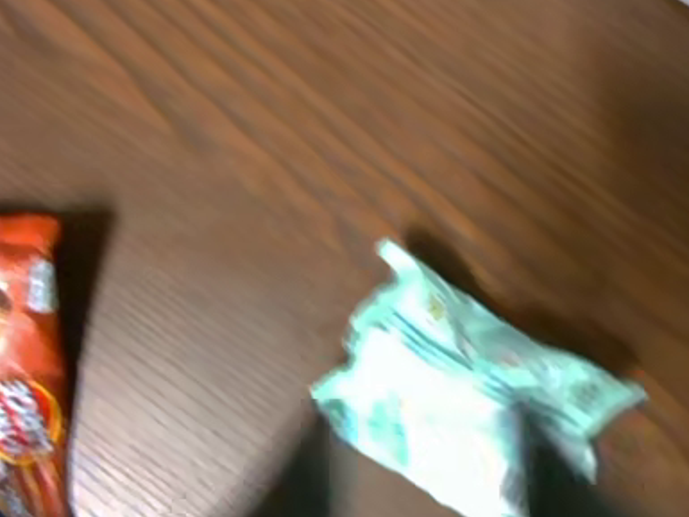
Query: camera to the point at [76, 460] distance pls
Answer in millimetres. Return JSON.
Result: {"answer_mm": 243}
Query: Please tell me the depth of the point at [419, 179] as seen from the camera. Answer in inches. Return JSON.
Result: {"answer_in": 9.9}
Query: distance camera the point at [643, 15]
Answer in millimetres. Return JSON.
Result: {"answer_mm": 255}
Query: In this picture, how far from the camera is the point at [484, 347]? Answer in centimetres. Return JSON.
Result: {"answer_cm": 20.9}
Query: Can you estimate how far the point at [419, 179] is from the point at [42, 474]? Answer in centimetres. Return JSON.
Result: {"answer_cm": 18.5}
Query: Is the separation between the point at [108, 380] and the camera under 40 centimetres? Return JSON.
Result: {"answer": true}
